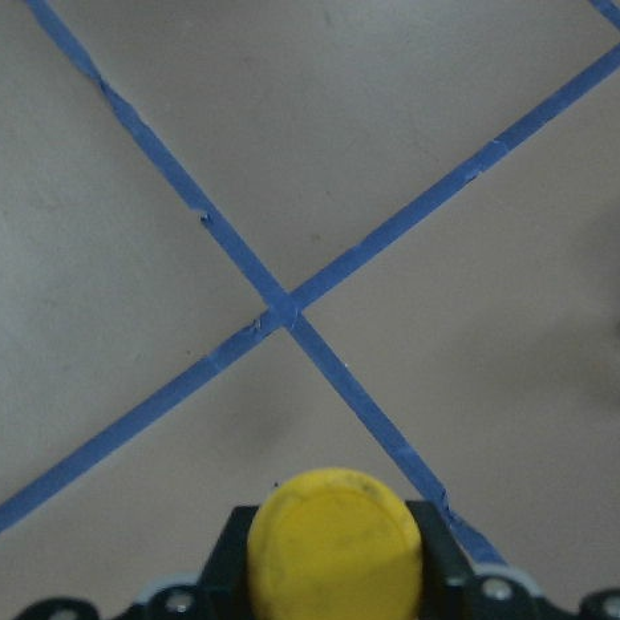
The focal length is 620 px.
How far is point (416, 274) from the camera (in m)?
0.28
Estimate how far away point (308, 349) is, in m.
0.27
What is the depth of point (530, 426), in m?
0.27
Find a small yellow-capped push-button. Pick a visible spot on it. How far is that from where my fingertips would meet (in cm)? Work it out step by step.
Where the fingertips would meet: pixel (329, 540), depth ≈ 16.0 cm
Small yellow-capped push-button: pixel (336, 556), depth ≈ 12.8 cm
Forward = object depth − fingertip depth = 12.8 − 16.0 = -3.2 cm
Right of the fingertips ≈ -0.1 cm
Down from the fingertips ≈ -0.8 cm
Straight-line distance = √(forward² + right² + down²) = √((-3.2)² + (-0.1)² + (-0.8)²) = 3.3 cm
